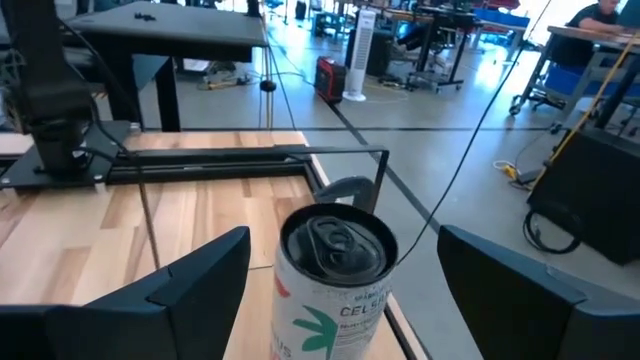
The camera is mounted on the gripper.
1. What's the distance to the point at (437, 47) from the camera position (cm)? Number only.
455.2
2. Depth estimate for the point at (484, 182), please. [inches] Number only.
95.6
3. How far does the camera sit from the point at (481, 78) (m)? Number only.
4.935
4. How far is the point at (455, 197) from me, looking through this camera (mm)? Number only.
2202
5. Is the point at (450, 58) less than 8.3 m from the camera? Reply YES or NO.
YES
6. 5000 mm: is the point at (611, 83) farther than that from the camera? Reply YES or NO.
NO
